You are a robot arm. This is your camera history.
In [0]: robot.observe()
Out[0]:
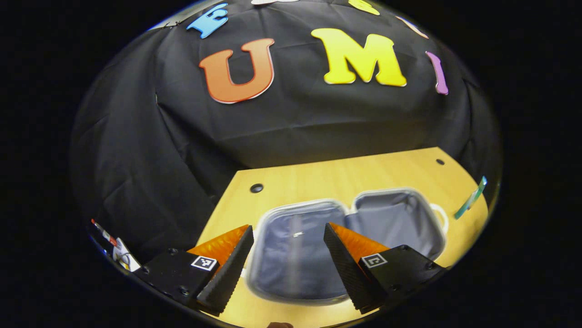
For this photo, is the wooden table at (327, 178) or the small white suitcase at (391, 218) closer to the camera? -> small white suitcase
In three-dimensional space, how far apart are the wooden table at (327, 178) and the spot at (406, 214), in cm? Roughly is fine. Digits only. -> 29
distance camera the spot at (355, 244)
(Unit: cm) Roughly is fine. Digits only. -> 9
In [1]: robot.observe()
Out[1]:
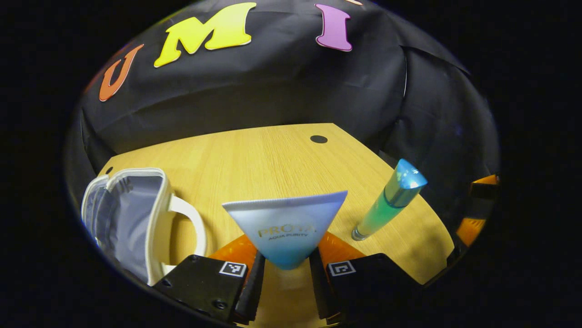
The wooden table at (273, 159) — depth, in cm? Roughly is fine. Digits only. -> 31
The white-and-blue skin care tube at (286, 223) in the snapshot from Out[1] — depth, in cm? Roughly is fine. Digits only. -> 8
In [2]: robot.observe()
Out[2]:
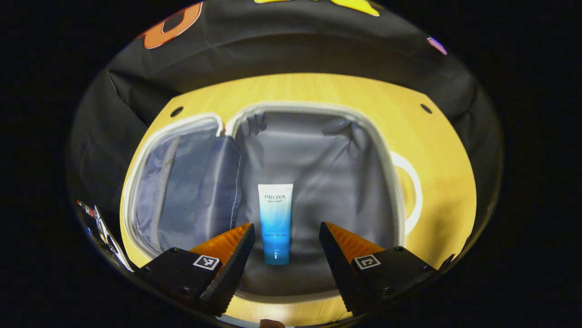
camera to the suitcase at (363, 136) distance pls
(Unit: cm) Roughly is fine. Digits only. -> 18
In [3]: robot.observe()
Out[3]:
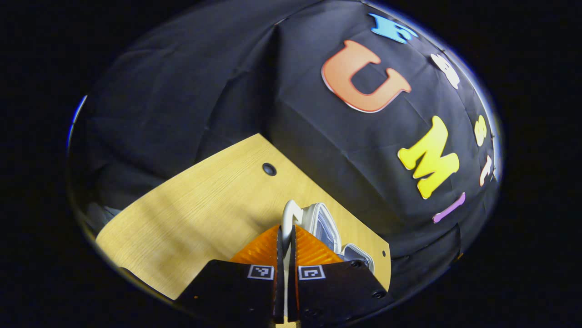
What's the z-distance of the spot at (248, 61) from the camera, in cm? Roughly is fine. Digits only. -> 36
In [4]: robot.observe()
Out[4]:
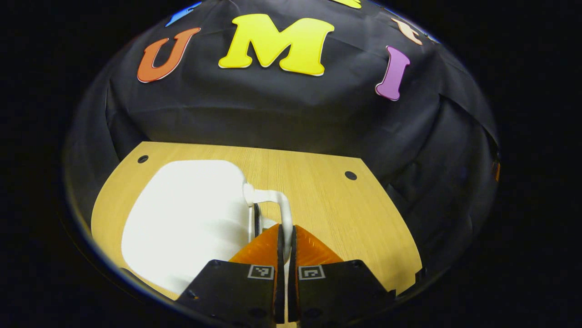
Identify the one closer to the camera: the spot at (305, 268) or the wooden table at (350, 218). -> spot at (305, 268)
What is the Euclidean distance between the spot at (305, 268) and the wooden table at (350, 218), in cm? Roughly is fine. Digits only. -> 34
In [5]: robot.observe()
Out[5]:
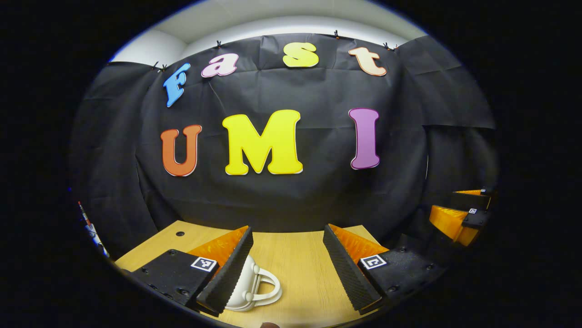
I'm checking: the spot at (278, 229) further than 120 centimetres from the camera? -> no
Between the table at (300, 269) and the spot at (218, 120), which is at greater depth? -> spot at (218, 120)
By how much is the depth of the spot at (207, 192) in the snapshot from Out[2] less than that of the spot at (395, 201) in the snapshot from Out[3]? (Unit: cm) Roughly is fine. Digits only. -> 36
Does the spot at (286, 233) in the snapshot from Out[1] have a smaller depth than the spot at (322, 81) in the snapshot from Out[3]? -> yes
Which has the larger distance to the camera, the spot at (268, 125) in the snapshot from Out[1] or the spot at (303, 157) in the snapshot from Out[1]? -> spot at (268, 125) in the snapshot from Out[1]
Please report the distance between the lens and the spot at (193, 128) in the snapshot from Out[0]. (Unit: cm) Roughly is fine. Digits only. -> 49
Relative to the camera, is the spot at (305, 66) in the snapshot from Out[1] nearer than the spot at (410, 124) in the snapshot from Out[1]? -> yes
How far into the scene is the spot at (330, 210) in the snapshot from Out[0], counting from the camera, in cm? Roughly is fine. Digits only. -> 31
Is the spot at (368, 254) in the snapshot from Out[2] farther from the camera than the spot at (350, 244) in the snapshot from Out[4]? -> no
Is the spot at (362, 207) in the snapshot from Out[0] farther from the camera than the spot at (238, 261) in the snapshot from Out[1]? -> yes
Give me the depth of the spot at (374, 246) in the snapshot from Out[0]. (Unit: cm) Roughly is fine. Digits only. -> 8
